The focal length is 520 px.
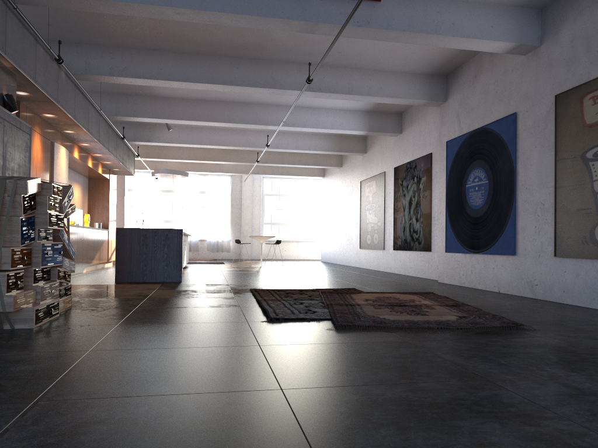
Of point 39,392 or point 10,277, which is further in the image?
point 10,277

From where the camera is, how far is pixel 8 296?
396 cm

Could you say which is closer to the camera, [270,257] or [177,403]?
[177,403]

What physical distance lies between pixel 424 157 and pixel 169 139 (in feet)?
23.8

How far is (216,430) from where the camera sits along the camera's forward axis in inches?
77.4

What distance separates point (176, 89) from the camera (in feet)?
36.1

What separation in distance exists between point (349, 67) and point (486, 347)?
7077mm

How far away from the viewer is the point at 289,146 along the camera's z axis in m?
15.1

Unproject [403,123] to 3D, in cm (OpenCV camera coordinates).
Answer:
(202, -273, 1265)

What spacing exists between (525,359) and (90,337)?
3054mm

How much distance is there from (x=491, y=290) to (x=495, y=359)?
17.2 feet

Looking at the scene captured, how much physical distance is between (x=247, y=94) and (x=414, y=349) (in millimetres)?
8986

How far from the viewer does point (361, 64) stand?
933cm

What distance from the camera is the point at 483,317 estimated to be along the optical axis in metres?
4.91

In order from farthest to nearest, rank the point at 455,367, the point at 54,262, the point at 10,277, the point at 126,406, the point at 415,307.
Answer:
the point at 415,307 → the point at 54,262 → the point at 10,277 → the point at 455,367 → the point at 126,406

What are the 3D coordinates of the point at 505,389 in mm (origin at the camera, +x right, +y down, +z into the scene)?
(915, 768, 2563)

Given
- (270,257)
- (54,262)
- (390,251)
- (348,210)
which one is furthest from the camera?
(270,257)

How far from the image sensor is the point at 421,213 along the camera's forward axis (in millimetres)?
11509

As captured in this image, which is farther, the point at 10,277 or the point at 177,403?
the point at 10,277

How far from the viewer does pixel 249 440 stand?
1.86m

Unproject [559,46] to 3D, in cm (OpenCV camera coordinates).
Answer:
(309, -246, 672)

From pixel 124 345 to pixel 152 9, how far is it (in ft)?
14.2

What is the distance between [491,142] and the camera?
8.27 meters
